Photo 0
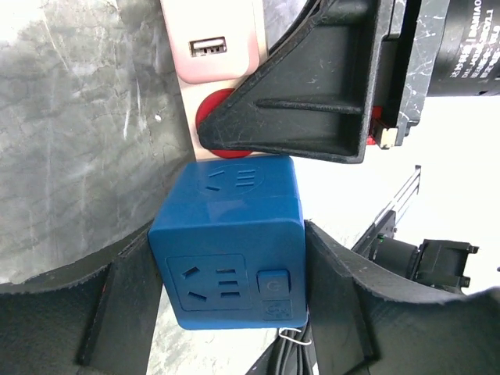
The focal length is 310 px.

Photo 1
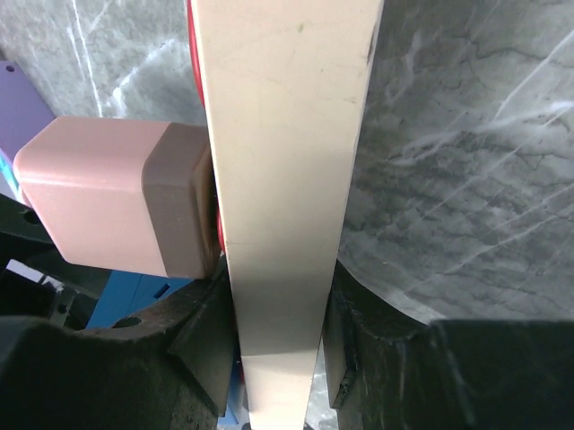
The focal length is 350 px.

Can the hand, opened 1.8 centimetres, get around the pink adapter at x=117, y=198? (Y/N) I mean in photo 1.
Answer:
N.
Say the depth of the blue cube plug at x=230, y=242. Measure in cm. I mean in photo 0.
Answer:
Its depth is about 11.3 centimetres.
